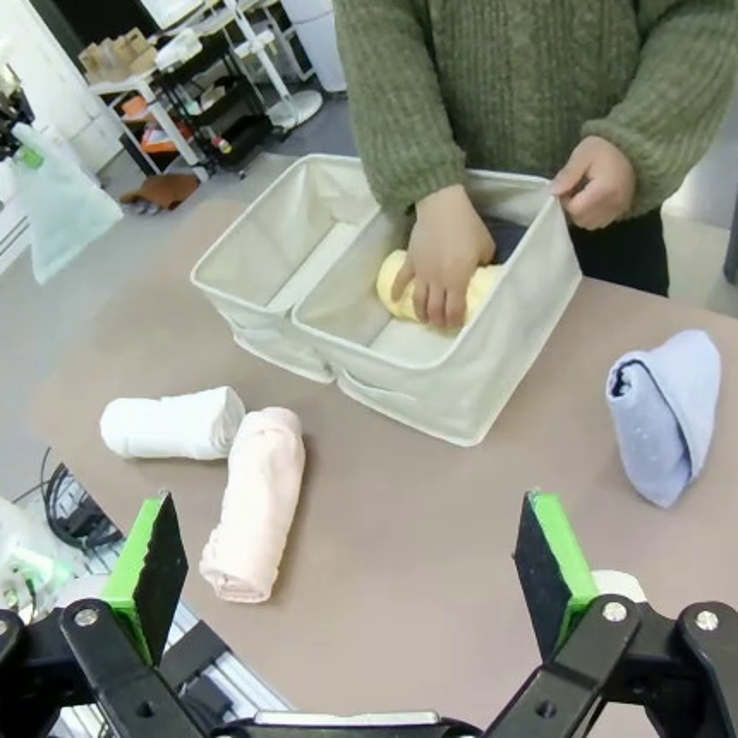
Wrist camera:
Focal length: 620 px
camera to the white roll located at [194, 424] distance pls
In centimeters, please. 76.3cm
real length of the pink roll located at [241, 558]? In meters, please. 0.227m
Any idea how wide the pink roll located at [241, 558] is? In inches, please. 3.1in
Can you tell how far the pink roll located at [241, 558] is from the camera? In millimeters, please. 602mm
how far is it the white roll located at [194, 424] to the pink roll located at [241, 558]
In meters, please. 0.214m
